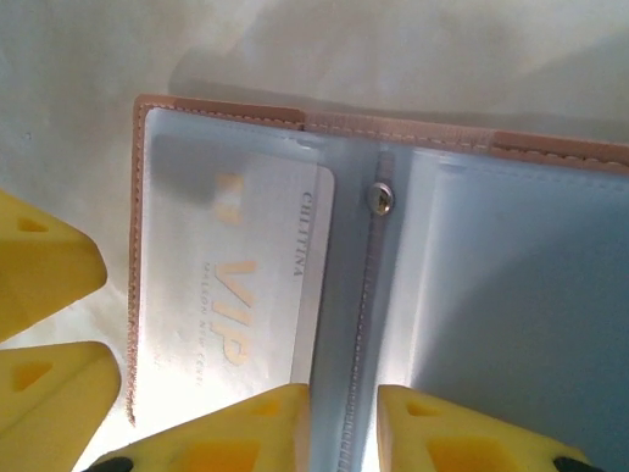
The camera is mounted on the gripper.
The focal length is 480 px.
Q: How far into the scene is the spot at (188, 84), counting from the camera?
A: Maybe 5.2 inches.
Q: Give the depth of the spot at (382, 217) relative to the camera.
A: 3.8 inches from the camera.
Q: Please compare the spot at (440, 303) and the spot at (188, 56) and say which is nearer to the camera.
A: The spot at (440, 303) is in front.
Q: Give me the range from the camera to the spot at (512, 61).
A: 3.2 inches from the camera.
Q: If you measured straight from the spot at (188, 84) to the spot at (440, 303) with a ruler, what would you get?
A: The distance is about 3.5 inches.
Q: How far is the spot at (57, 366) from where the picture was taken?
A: 3.4 inches, roughly.
